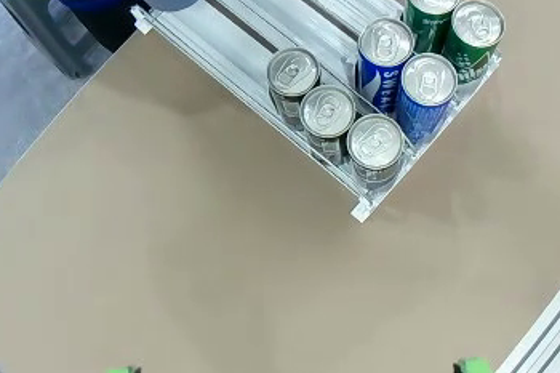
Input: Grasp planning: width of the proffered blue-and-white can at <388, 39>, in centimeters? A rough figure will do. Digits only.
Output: 4
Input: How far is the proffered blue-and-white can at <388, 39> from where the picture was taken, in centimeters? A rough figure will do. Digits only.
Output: 52
